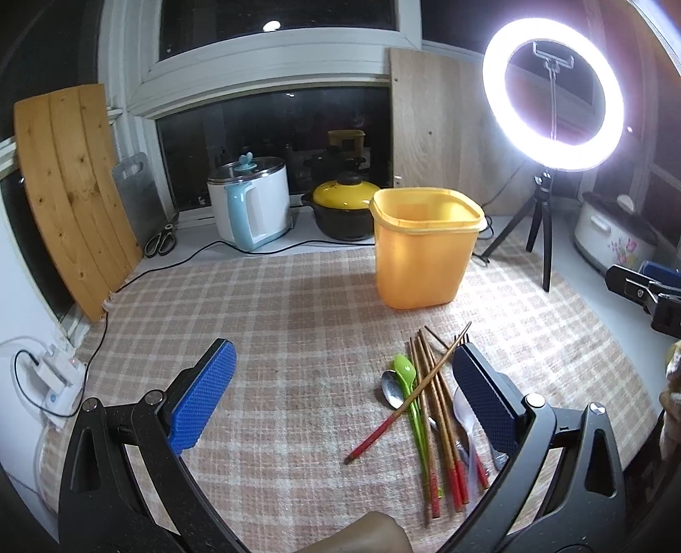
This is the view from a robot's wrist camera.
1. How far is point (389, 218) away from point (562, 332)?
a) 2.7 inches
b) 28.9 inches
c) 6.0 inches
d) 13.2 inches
d
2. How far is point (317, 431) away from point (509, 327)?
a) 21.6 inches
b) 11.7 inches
b
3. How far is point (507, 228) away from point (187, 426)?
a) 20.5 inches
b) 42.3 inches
a
